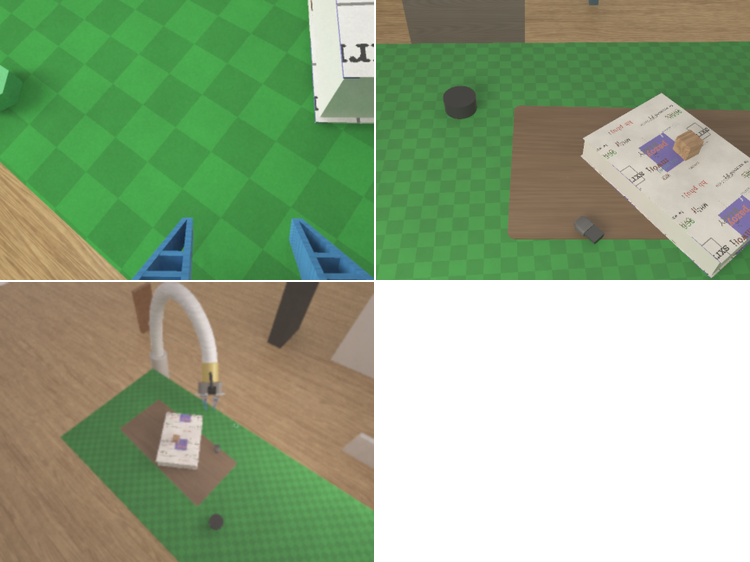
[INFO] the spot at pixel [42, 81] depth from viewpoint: 151 mm
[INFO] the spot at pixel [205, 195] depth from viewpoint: 122 mm
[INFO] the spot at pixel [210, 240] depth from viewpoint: 117 mm
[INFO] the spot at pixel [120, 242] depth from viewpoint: 122 mm
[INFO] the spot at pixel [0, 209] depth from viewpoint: 1145 mm
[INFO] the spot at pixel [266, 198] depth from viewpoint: 119 mm
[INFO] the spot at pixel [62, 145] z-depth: 139 mm
